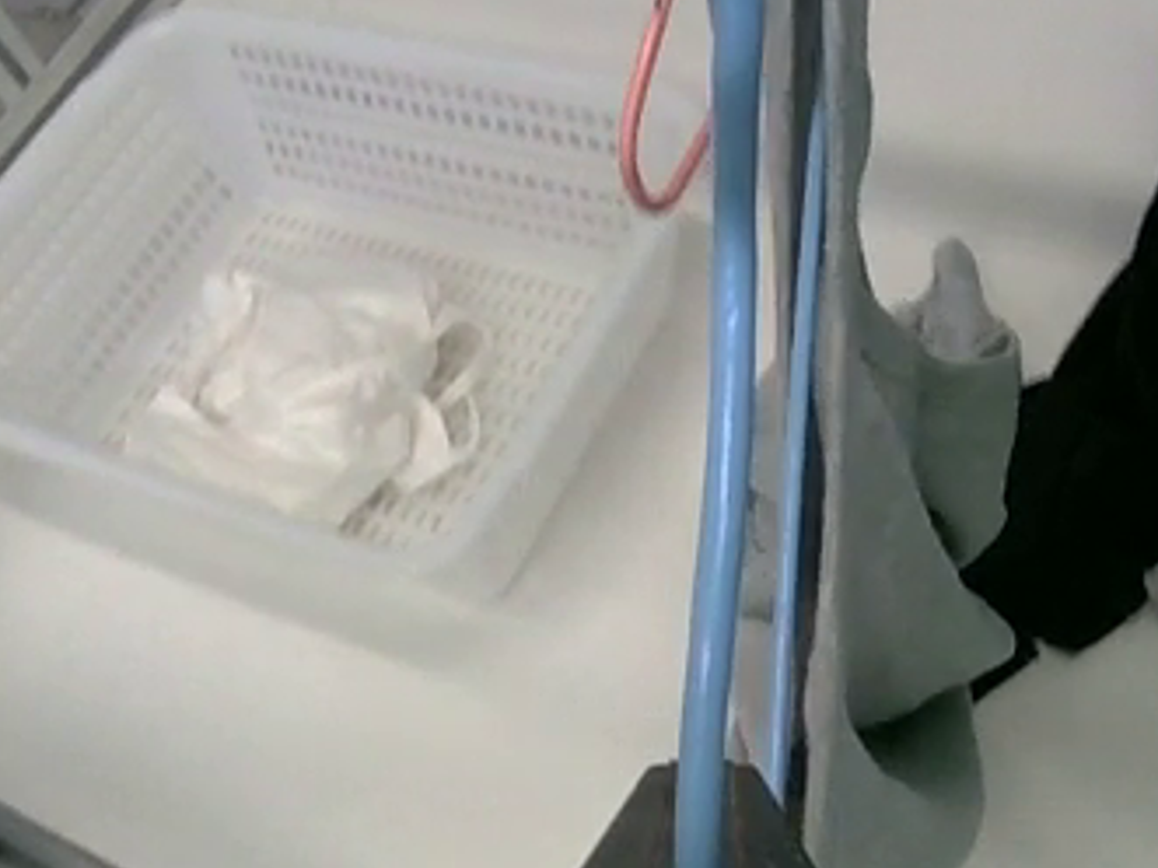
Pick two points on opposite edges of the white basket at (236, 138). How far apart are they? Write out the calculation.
Real size ≈ 28.0 cm
Edges: (222, 578), (330, 29)
Size in the image = √((330 - 222)² + (578 - 29)²) = 560 px
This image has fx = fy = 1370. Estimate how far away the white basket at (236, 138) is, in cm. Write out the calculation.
Distance from the camera = focal length × real size / size in the image = 1370 × 28.0 / 560 = 68.5 cm
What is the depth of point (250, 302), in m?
0.662
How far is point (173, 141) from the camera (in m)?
0.732
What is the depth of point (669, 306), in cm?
68.7
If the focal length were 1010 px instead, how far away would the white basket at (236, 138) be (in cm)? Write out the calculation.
Distance from the camera = focal length × real size / size in the image = 1010 × 28.0 / 560 = 50.5 cm
